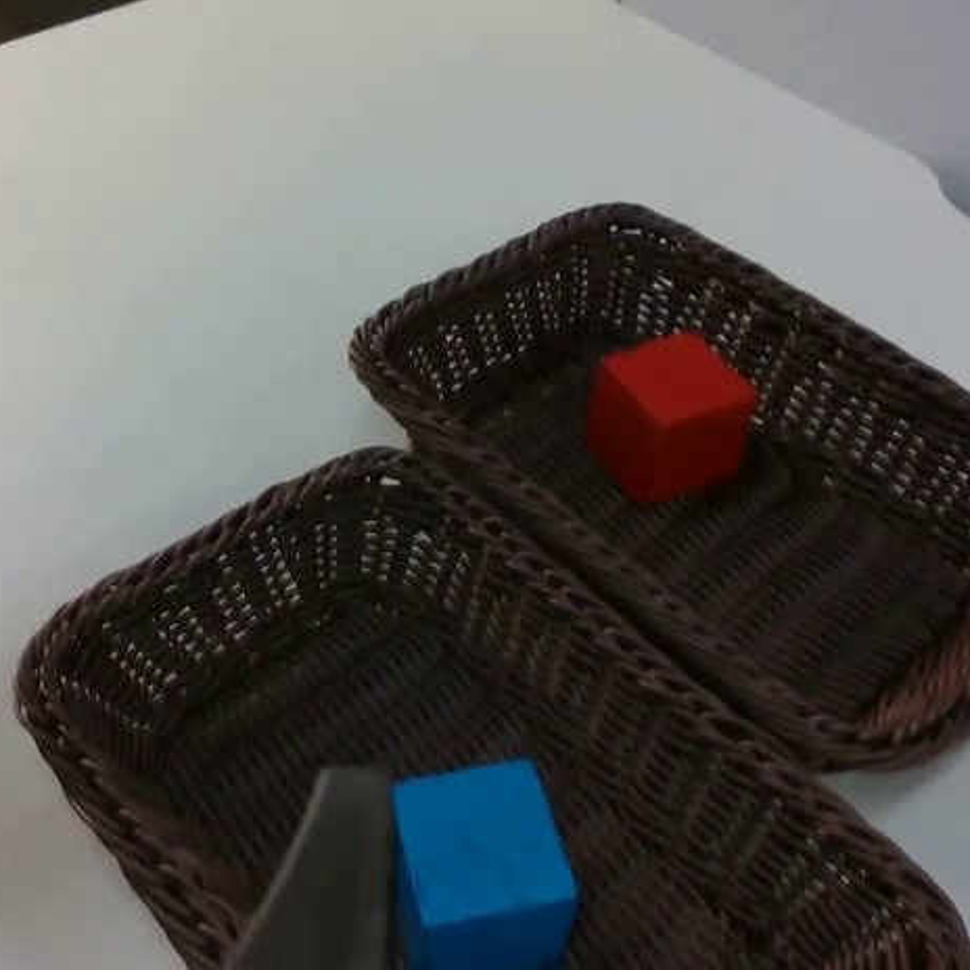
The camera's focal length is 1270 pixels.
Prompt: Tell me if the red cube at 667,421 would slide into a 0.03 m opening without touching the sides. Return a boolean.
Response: False

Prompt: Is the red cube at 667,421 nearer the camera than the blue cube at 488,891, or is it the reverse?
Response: The blue cube

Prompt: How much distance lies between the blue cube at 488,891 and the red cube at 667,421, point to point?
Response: 22.7 cm

